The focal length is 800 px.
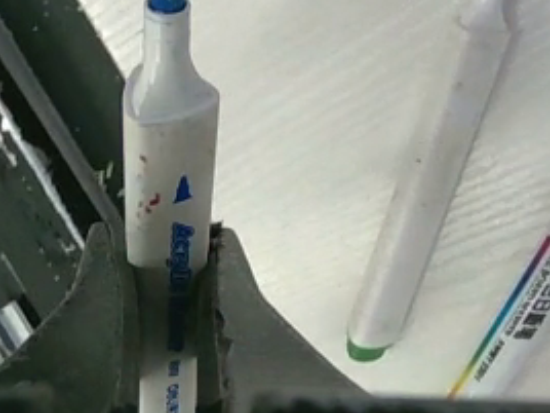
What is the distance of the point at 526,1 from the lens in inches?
6.76

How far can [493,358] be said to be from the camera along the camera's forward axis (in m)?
0.199

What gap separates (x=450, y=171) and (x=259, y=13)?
0.197 ft

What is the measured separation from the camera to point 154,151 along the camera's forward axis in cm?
10.2

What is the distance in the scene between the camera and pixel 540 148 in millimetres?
183

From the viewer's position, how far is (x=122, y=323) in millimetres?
97

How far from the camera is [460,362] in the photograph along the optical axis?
21.3cm

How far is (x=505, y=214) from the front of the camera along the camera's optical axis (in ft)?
0.630

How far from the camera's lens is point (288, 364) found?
86 millimetres

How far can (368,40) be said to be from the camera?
0.190m

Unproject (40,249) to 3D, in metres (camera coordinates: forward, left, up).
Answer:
(0.265, 0.080, -0.015)

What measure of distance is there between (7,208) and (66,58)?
0.056 meters

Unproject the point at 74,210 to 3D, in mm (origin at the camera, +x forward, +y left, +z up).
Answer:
(256, 65, -1)

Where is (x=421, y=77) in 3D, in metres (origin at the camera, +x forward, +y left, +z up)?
(0.188, -0.033, 0.030)

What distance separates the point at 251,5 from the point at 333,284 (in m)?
0.078

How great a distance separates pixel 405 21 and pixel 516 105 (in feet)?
0.100

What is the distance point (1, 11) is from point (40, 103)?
0.111ft
